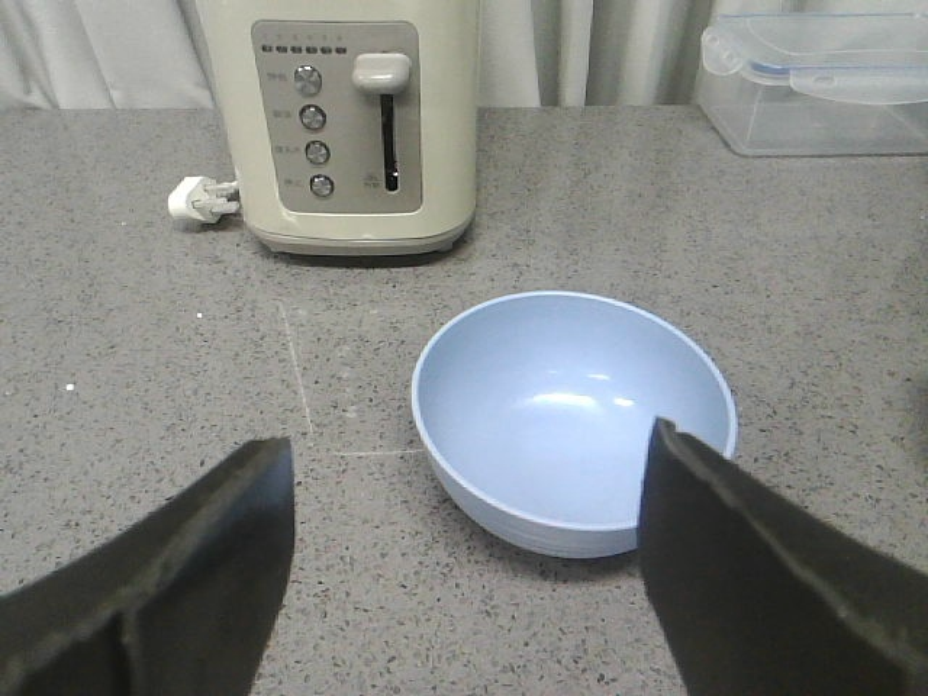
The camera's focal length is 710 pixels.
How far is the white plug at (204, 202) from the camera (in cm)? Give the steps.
Real size ≈ 2.9 cm
Endpoints: (204, 177), (204, 221)
Size in pixels = 221 - 177 = 44 px
Depth = focal length × real size / size in pixels = 710 × 2.9 / 44 = 46.8 cm
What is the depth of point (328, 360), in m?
0.39
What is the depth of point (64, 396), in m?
0.37
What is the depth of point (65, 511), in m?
0.32
